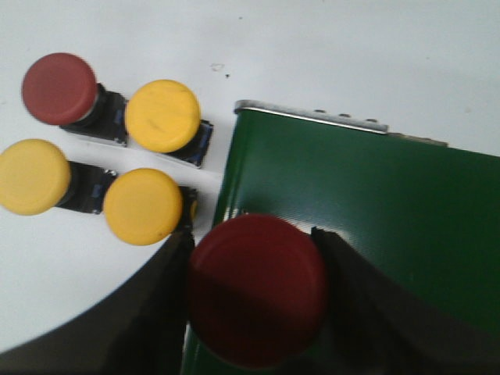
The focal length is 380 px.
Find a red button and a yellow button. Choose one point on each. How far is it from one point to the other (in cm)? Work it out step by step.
Red button: at (59, 83), depth ≈ 19.7 cm
Yellow button: at (35, 172), depth ≈ 19.1 cm
Difference across the image ≈ 4.6 cm
Depth difference = 19.7 - 19.1 = 0.6 cm
Distance = √(difference across the image² + depth difference²) = √(4.6² + 0.6²) = 4.6 cm
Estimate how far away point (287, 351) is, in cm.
9.7
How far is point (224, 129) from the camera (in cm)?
27.1
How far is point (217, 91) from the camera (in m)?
0.275
